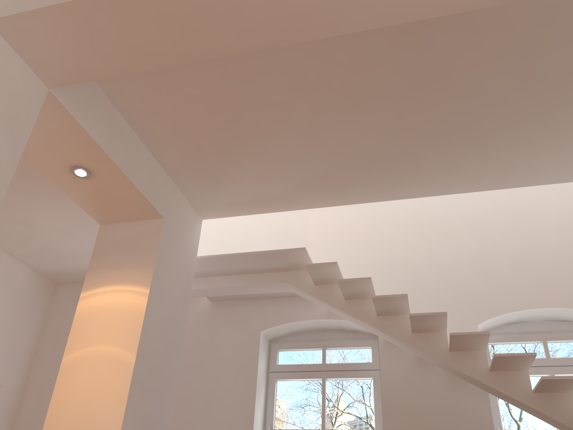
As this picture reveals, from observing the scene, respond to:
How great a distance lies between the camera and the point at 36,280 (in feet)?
20.8

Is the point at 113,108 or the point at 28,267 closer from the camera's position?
the point at 113,108

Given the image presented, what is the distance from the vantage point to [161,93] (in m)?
3.56

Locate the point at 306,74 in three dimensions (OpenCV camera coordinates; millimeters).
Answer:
(134, -944, 3342)

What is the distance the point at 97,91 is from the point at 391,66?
2.03 metres

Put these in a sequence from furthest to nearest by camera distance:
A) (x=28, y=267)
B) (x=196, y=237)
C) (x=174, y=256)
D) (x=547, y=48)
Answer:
1. (x=28, y=267)
2. (x=196, y=237)
3. (x=174, y=256)
4. (x=547, y=48)

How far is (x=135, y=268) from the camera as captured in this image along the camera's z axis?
406cm

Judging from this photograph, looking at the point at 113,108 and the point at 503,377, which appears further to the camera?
the point at 503,377

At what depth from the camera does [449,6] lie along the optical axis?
2409 mm

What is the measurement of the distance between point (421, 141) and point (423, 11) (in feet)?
5.03

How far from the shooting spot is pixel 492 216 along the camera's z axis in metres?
5.56

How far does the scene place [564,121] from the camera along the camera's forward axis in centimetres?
361

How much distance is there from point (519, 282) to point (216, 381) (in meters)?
3.36

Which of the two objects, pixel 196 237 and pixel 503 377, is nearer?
pixel 503 377

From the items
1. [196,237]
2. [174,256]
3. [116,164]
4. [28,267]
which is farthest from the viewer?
[28,267]

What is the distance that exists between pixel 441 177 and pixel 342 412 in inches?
161

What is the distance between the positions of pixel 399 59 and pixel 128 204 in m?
2.40

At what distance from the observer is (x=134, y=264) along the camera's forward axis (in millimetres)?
4083

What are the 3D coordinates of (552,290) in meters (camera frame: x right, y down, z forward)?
(2.67, 0.76, 4.98)

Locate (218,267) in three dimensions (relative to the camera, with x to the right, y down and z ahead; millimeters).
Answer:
(-698, 537, 5096)

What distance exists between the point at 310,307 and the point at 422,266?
1.31 metres

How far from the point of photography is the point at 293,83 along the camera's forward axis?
342 cm

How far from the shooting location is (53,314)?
6.43 metres
